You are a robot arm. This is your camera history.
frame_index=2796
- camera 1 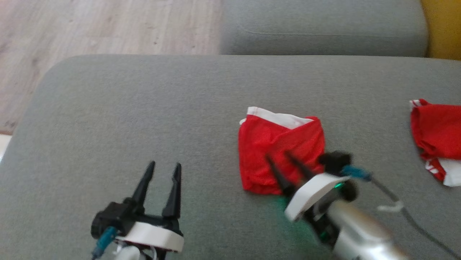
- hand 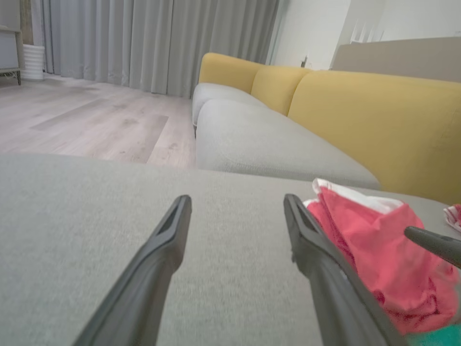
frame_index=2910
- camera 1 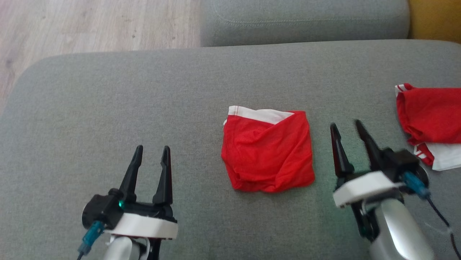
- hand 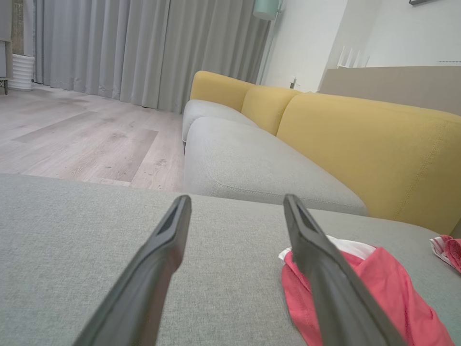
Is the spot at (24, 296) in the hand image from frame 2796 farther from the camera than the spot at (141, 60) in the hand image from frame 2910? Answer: Nope
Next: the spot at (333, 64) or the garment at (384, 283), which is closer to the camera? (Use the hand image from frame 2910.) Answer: garment at (384, 283)
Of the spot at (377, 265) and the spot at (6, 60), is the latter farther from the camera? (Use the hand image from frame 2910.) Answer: Yep
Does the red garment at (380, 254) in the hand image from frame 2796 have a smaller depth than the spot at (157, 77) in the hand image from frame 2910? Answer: Yep
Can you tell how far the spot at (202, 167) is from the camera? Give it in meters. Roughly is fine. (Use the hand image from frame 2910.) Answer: 0.74
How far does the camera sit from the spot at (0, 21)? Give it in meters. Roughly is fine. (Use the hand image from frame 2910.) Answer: 2.20
